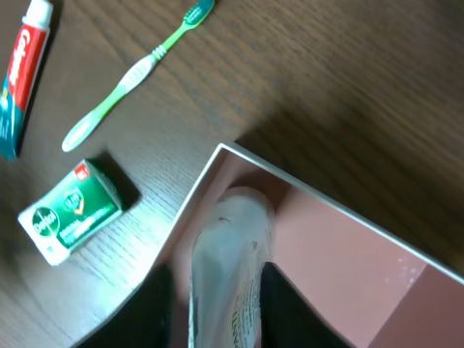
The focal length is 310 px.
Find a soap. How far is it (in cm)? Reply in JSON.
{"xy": [79, 206], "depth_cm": 26.2}
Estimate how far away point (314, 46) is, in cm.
25.2
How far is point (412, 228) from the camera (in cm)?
25.5
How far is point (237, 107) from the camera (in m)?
0.265
